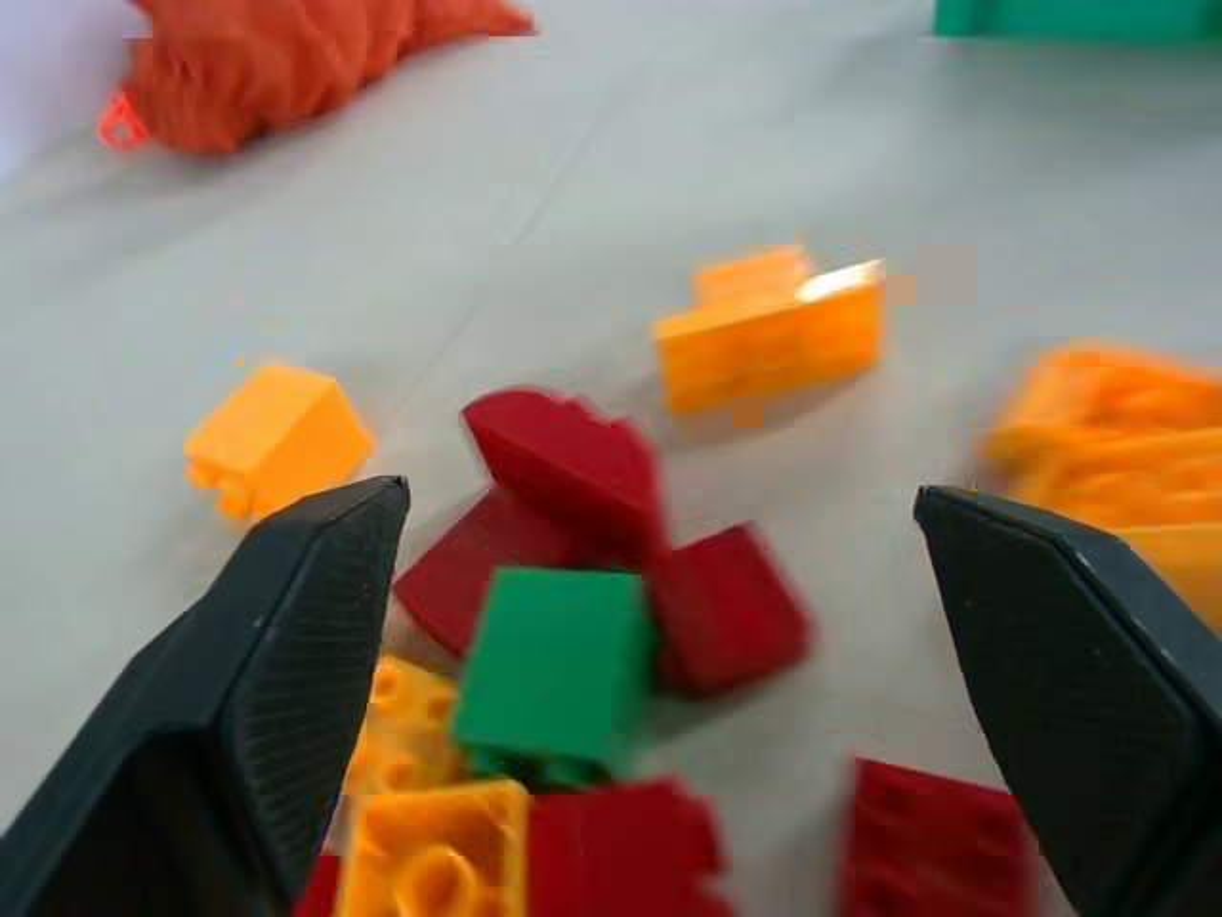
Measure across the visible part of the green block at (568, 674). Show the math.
Physical span ≈ 3.8 cm
Opposite edges: (466, 659), (651, 687)
Span in pixels = √((651 - 466)² + (687 - 659)²) = 187 px
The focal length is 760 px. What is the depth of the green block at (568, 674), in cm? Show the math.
Depth = focal length · physical span / span in pixels = 760 · 3.8 / 187 = 15.4 cm
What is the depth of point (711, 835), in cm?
12.2
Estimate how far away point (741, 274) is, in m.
0.217
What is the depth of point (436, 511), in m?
0.216
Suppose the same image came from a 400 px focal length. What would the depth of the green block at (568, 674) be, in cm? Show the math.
Depth = focal length · physical span / span in pixels = 400 · 3.8 / 187 = 8.1 cm
